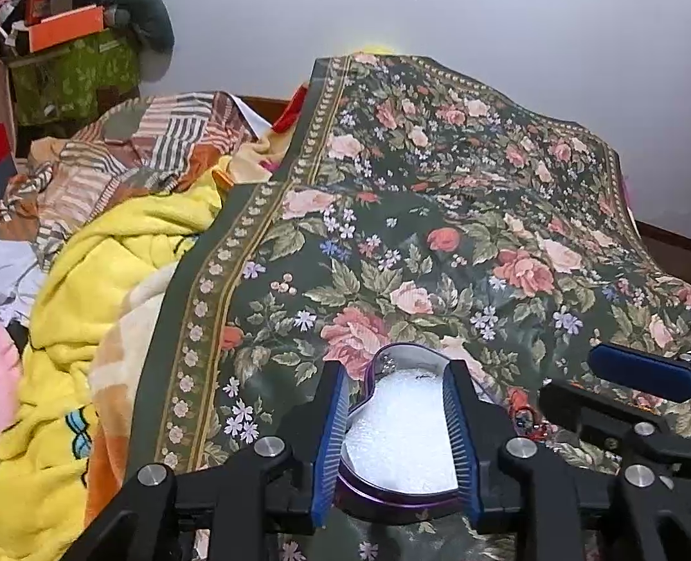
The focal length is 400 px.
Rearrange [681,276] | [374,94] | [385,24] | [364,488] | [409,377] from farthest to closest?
1. [681,276]
2. [385,24]
3. [374,94]
4. [409,377]
5. [364,488]

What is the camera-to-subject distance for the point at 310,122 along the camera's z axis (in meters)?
0.60

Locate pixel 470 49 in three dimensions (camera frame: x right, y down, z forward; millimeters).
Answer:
(460, -904, 1288)

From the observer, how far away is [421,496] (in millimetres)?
159

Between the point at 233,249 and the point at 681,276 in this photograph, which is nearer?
the point at 233,249

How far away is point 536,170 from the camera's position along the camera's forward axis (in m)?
0.68

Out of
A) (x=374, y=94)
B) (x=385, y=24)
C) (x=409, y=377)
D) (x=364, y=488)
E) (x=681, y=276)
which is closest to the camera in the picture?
(x=364, y=488)

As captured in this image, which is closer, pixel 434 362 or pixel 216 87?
pixel 434 362

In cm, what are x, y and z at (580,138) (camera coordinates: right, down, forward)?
(55.1, -34.2, 77.6)

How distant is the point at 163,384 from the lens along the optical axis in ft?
0.82

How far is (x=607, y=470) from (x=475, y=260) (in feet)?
0.67

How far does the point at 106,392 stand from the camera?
24.2cm

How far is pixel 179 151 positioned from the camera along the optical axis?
824 mm

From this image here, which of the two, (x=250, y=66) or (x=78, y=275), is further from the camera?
(x=250, y=66)

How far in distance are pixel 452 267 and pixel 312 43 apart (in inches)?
54.23

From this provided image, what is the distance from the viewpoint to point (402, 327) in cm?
27.7

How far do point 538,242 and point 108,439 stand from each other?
42.2 centimetres

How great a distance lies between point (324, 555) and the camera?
0.541 feet

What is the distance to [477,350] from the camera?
0.27 m

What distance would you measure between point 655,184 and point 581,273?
6.175ft

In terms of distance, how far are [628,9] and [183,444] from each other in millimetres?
1900

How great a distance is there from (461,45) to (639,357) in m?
1.52

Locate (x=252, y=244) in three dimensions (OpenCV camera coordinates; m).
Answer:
(-0.078, -0.030, 0.323)
